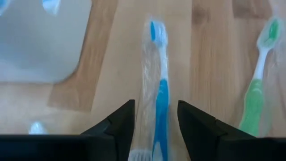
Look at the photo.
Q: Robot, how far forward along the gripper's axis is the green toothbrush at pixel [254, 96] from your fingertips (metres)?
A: About 0.015 m
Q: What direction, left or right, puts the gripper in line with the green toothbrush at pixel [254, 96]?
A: Right
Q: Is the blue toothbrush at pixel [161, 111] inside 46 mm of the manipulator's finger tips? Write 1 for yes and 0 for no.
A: 1
